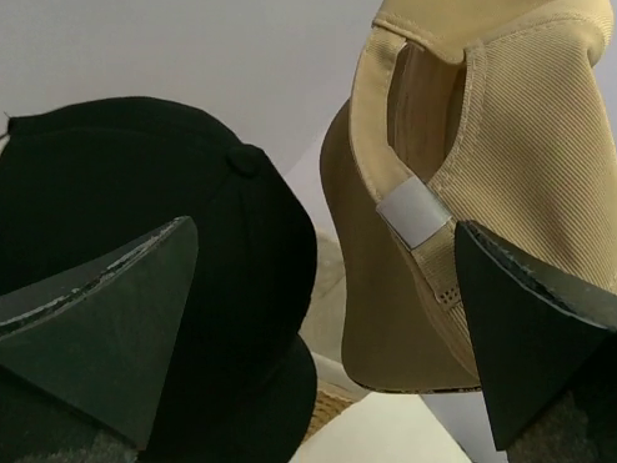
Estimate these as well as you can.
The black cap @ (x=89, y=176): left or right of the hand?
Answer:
left
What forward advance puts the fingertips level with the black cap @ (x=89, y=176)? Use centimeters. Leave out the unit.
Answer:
4.4
